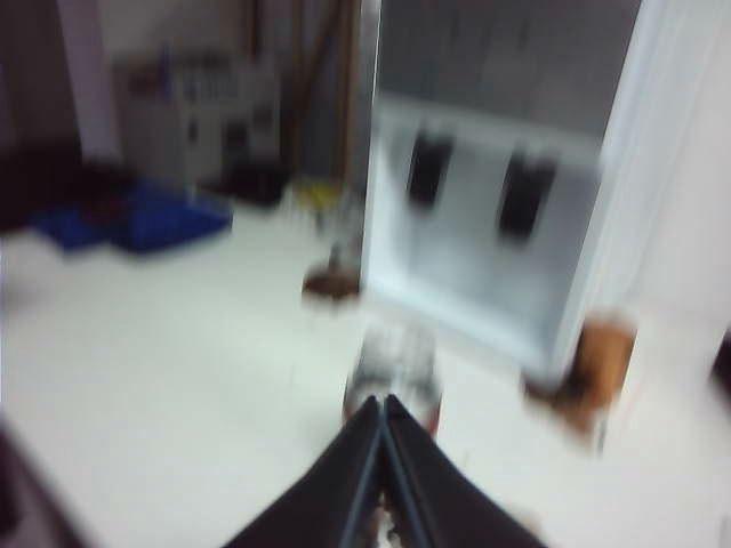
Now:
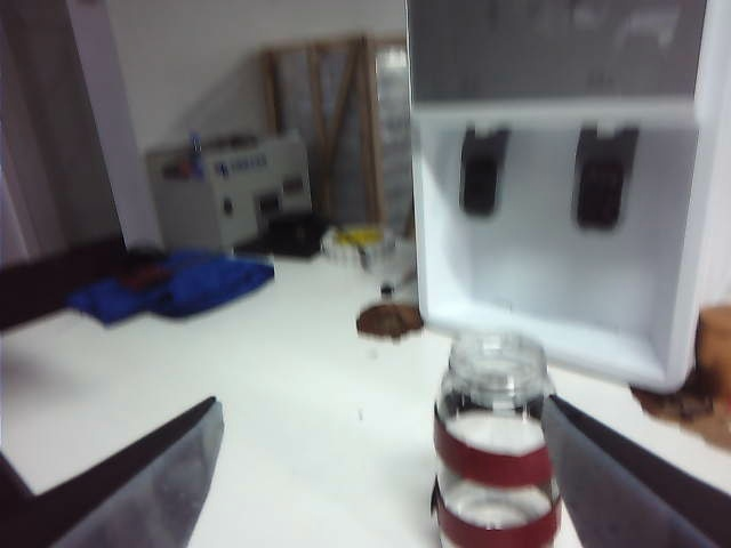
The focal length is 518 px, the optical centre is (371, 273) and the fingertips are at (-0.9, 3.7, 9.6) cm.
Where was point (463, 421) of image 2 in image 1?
[366, 392]
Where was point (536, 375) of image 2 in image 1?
[426, 362]
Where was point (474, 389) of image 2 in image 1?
[378, 368]
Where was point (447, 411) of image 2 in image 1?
[354, 385]
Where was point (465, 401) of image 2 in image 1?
[369, 376]
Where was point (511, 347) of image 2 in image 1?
[411, 338]
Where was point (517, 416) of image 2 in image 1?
[409, 392]
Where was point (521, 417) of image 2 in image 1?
[411, 393]
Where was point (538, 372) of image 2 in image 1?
[427, 362]
